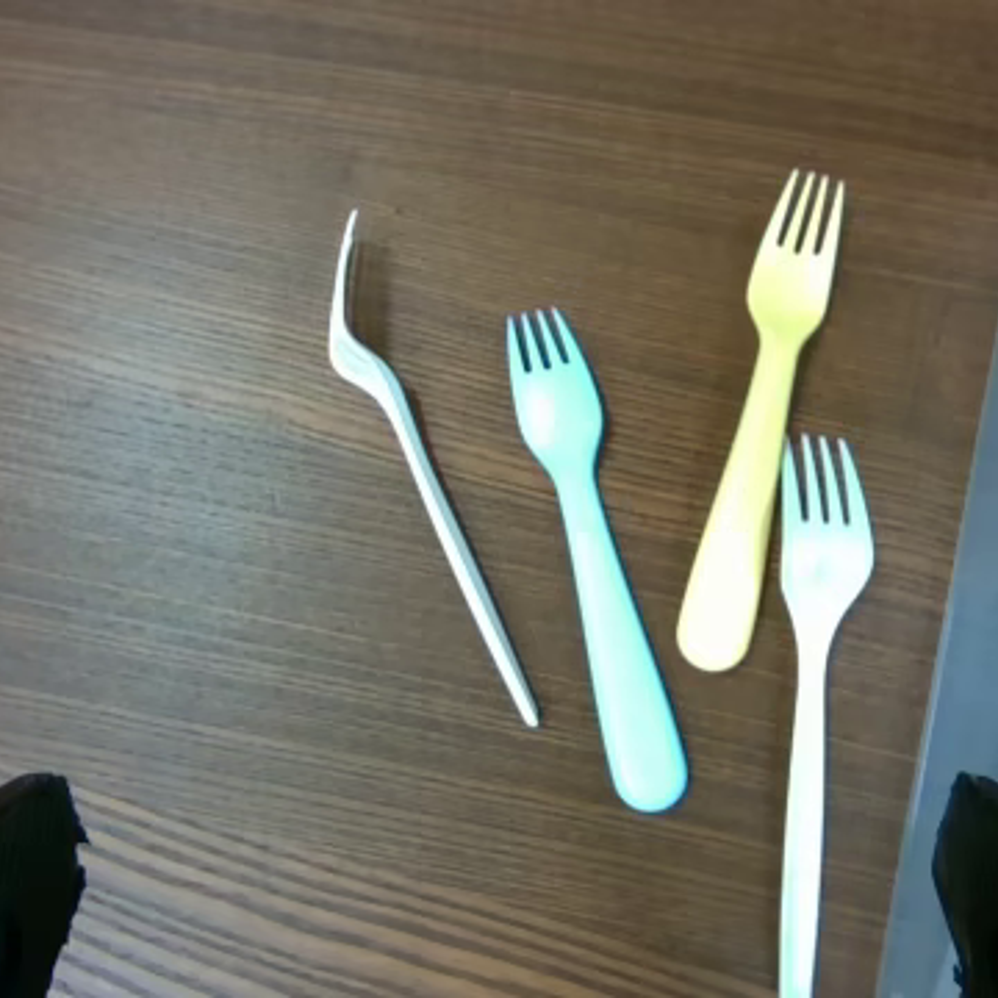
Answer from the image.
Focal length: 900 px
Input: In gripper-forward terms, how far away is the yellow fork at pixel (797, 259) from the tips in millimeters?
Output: The gripper's remaining advance to be level with the yellow fork at pixel (797, 259) is 221 millimetres.
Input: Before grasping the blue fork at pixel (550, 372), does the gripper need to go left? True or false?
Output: false
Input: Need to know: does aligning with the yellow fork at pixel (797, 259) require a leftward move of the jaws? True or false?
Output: false
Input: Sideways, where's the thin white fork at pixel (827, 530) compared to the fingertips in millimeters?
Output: Lining my fingers up with the thin white fork at pixel (827, 530) takes a sideways move of 94 millimetres to the right.
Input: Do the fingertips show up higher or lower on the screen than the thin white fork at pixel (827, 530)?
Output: In the photo, the fingertips appear lower than the thin white fork at pixel (827, 530).
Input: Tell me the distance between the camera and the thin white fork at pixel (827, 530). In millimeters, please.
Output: The distance between the lens and the thin white fork at pixel (827, 530) is 266 millimetres.
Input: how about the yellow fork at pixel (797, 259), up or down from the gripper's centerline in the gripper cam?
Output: Judging by the wrist camera, the tool tip reaches alignment with the yellow fork at pixel (797, 259) by moving up.
